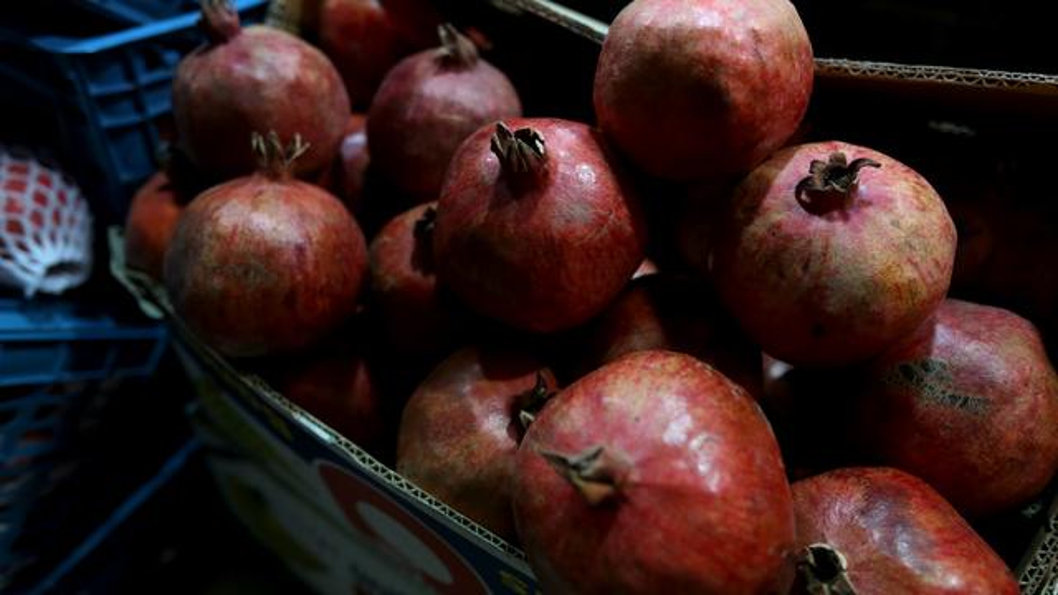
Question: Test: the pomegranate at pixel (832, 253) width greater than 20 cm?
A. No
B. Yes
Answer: A

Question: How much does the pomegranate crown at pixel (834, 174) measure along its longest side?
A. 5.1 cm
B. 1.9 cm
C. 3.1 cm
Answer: C

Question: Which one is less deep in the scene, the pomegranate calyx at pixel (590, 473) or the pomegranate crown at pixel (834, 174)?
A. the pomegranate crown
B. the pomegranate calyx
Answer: B

